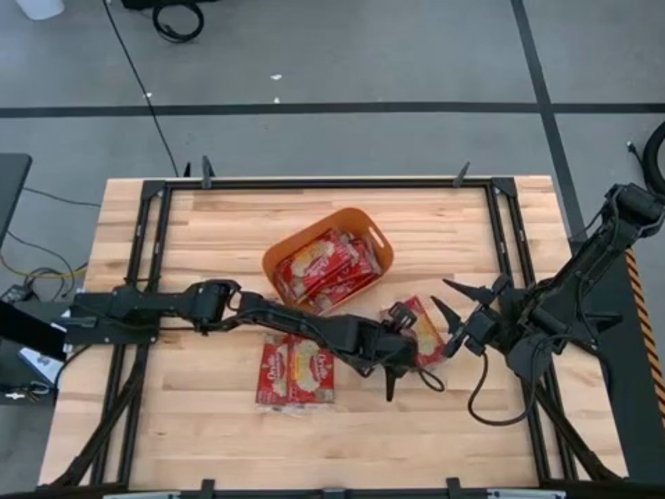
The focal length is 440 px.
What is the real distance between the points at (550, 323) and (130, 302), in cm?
78.8
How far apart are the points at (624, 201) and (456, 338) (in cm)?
37.0
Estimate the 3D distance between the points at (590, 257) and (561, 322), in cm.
11.8
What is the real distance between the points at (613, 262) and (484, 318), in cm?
22.6
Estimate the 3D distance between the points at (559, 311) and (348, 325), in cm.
35.9
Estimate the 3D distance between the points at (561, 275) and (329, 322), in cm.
47.3
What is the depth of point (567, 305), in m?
0.74
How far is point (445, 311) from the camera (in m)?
0.82
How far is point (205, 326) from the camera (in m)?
0.74
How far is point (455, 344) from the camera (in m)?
0.80
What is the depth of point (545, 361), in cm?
68.3
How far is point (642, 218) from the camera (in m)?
0.74
